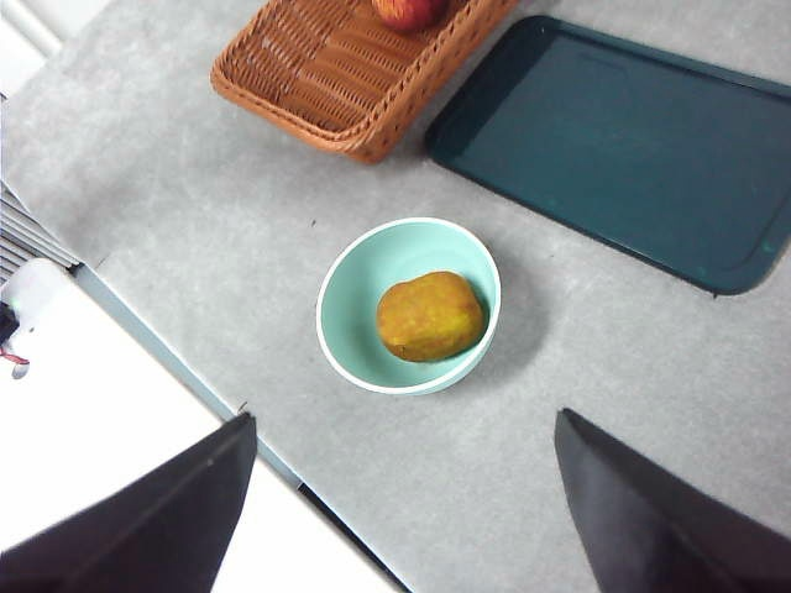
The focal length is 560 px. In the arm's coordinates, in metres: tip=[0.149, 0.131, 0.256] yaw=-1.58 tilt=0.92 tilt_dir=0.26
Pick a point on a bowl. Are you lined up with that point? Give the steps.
Bowl: pixel (350, 274)
Going straight down, the gripper lands at: (535, 538)
Offset right in the picture: about -0.106 m
Offset up in the picture: about 0.167 m
Picture right, in the arm's axes = (cos(yaw), sin(yaw)) = (cos(-1.58), sin(-1.58)) = (-0.009, -1.000)
Picture up, in the arm's axes = (-sin(yaw), cos(yaw)) = (1.000, -0.009)
Move = offset right * picture right + offset up * picture up = -0.106 * (-0.009, -1.000) + 0.167 * (1.000, -0.009) = (0.168, 0.104) m
Target = tip + move = (0.149, 0.131) + (0.168, 0.104) = (0.317, 0.235) m
Length of the move = sqrt(0.168^2 + 0.104^2) = 0.198 m
Lined up (within 0.02 m)? 0.198 >= 0.02, so no
